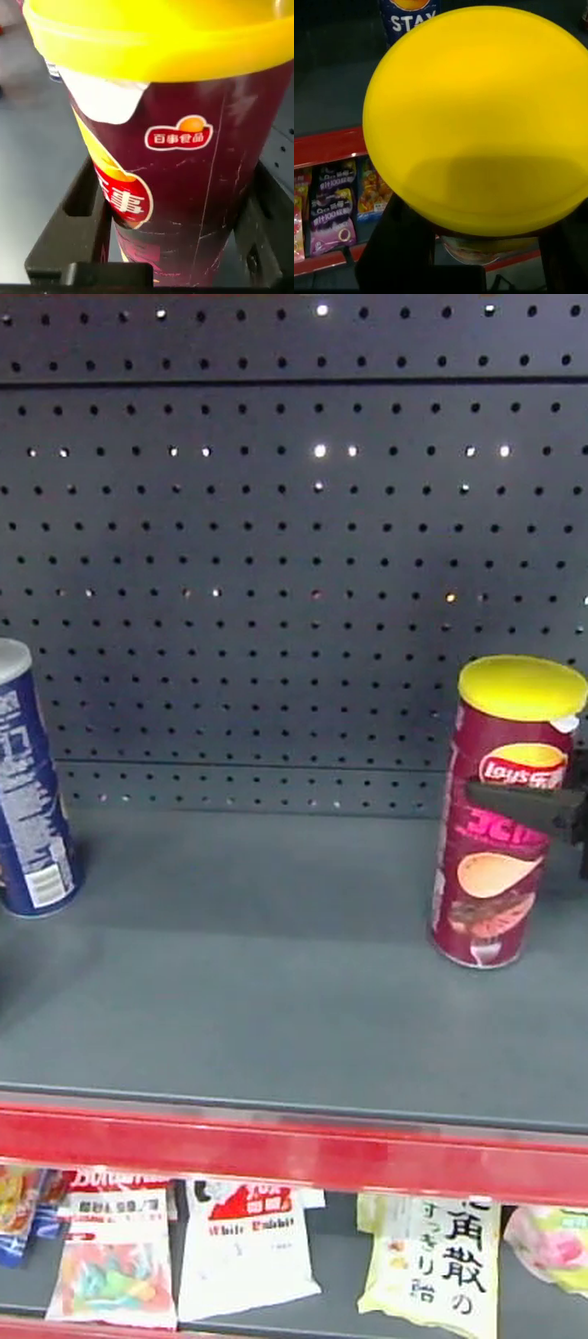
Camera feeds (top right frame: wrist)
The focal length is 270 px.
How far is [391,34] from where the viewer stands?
12.62 inches

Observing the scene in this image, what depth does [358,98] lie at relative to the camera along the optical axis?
1.348ft

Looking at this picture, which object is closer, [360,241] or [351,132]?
[351,132]

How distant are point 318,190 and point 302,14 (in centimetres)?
45.5

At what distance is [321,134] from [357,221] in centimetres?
41.4

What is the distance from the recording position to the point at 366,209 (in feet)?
2.350

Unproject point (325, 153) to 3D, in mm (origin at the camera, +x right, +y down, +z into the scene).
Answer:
(-155, 9, 377)

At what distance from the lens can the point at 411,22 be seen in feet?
0.976

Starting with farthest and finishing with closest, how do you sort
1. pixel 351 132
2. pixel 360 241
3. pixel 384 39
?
pixel 360 241 > pixel 384 39 > pixel 351 132

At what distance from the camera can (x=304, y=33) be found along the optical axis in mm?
538

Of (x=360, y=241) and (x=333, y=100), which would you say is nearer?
(x=333, y=100)

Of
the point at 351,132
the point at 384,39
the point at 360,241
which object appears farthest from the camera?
the point at 360,241

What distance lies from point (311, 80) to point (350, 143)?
0.148m

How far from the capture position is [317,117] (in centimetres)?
38.9

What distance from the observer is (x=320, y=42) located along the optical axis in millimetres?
517

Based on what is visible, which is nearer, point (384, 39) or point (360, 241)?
point (384, 39)

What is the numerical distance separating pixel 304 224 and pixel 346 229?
117 mm

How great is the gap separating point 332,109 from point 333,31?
22.7 cm

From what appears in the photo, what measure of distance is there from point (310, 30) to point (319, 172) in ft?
1.375

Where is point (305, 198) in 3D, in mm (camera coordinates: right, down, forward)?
(-365, 139, 756)

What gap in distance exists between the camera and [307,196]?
767 mm

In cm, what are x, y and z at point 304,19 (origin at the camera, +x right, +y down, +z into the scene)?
(-26.4, -24.7, 54.9)

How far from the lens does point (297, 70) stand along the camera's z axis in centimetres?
46.5
